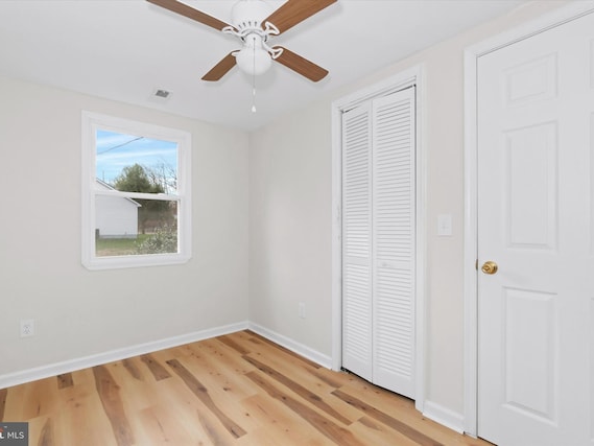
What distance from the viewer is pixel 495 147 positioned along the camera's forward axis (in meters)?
1.84

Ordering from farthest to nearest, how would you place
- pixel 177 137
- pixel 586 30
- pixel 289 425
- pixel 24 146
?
pixel 177 137
pixel 24 146
pixel 289 425
pixel 586 30

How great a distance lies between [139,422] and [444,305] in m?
2.06

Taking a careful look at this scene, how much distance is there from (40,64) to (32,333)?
2.07 m

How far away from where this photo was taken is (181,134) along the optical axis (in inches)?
133

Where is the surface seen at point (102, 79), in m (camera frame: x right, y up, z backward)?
(-1.54, 1.13, -2.53)

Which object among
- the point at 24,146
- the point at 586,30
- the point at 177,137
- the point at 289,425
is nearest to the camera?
the point at 586,30

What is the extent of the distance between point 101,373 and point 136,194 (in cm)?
161

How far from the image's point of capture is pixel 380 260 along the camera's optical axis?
2.45 meters

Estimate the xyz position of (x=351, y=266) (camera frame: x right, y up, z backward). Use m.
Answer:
(0.45, -0.37, -2.70)

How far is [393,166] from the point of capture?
2.35 metres

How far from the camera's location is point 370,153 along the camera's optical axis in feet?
8.17

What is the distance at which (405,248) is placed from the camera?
2.29m

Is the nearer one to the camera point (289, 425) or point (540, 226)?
point (540, 226)

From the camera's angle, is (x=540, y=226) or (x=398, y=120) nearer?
(x=540, y=226)

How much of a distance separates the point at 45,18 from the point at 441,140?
95.7 inches

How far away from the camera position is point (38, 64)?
7.49 ft

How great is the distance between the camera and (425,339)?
214 centimetres

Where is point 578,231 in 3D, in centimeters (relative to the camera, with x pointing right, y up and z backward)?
(135, -4, -157)

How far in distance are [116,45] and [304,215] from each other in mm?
1956

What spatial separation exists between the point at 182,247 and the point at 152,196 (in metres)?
0.60

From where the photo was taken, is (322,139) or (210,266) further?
(210,266)

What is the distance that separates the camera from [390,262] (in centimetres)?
238
